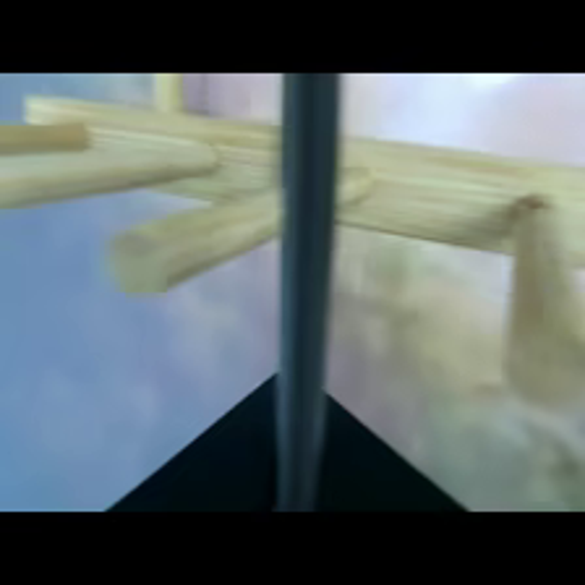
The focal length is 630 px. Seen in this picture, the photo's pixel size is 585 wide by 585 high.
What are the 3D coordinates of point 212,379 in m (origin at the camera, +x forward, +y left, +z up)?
(0.197, 0.019, -0.024)

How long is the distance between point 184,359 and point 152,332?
0.013 meters

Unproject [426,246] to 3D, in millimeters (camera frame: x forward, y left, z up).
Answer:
(160, -40, 14)

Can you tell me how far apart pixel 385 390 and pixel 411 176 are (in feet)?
0.222

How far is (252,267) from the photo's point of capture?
0.597ft

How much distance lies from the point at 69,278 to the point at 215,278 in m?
0.056

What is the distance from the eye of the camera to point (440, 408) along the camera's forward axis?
6.67 inches

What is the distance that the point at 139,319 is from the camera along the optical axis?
20.3 cm

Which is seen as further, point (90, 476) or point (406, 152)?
point (90, 476)

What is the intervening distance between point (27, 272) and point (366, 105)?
0.424ft

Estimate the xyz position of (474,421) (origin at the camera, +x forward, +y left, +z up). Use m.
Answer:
(0.167, -0.054, -0.032)

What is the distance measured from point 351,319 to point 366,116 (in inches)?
2.13

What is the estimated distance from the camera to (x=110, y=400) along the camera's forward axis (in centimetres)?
21.6

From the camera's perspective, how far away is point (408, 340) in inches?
6.64

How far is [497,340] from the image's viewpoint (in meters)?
0.159

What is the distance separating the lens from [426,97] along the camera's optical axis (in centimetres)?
15.3

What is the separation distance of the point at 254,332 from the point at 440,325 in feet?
0.178

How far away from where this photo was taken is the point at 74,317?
21.3cm

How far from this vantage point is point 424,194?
0.424 ft

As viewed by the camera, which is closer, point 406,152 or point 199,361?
point 406,152
